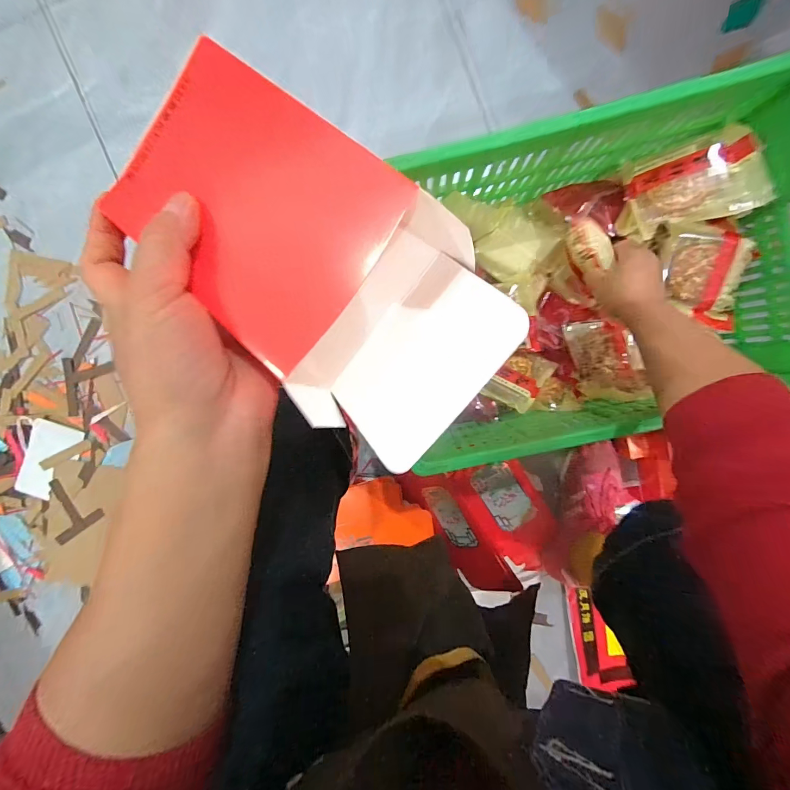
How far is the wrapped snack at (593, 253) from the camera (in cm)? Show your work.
Opposite edges: (574, 218), (604, 271)
Real size: about 7.7 cm
Apparent size = sqrt((604 - 574)^2 + (271 - 218)^2) = 61 px
Focal length: about 380 px
Distance from the camera = focal length * real size / apparent size = 380 * 7.7 / 61 = 48.0 cm
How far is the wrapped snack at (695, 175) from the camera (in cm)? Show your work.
Opposite edges: (616, 225), (766, 162)
Real size: about 19.4 cm
Apparent size = sqrt((766 - 616)^2 + (225 - 162)^2) = 163 px
Distance from the camera = focal length * real size / apparent size = 380 * 19.4 / 163 = 45.2 cm
